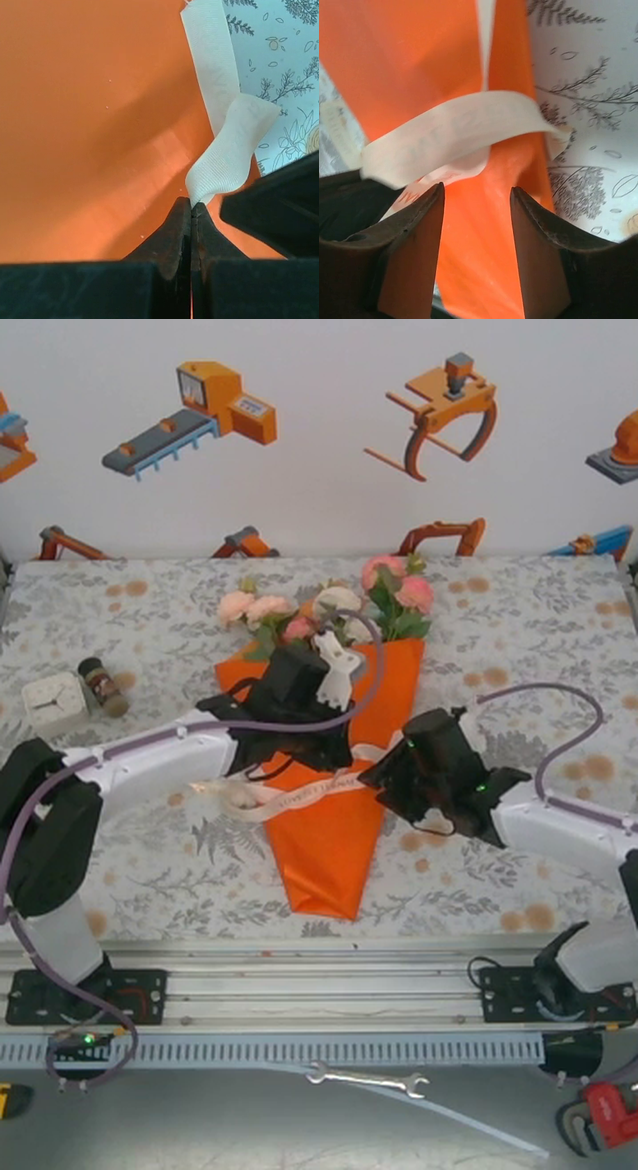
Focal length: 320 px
Give the depth of the ribbon near <229, 145> relative to the camera. No need to be exact. Reply in plain English.
Answer: The scene depth at the ribbon near <229, 145> is 15 cm.
Based on this photo, what's the distance between the spot at pixel <282, 38> and the ribbon near <229, 145>? No need to be exact. Reply in plain English.
Answer: As the crow flies, the spot at pixel <282, 38> to the ribbon near <229, 145> is 14 cm.
distance the spot at pixel <38, 232> and the spot at pixel <186, 17>
No need to be exact. Reply in plain English.
Answer: The spot at pixel <38, 232> and the spot at pixel <186, 17> are 16 cm apart.
Distance of the spot at pixel <274, 5> from the lens? No need to be exact. Reply in plain English.
Answer: The z-distance from the camera to the spot at pixel <274, 5> is 24 cm.
Work out how much farther the spot at pixel <282, 38> lies from the camera than the spot at pixel <186, 17> does. No need to be exact. Reply in plain English.
Answer: Along the optical axis, the spot at pixel <282, 38> lies beyond the spot at pixel <186, 17> by 5 cm.
Taking 10 cm as the threshold, is the spot at pixel <29, 252> beyond it from the camera?
Answer: yes
Give an estimate of the distance between the spot at pixel <59, 242> and the spot at pixel <29, 252>. No need to be exact. Reply in plain English.
Answer: The vector from the spot at pixel <59, 242> to the spot at pixel <29, 252> has a length of 2 cm.
Give me the range from the camera to the spot at pixel <38, 232>. No need to be exact. Reply in plain English.
Answer: The z-distance from the camera to the spot at pixel <38, 232> is 20 cm.
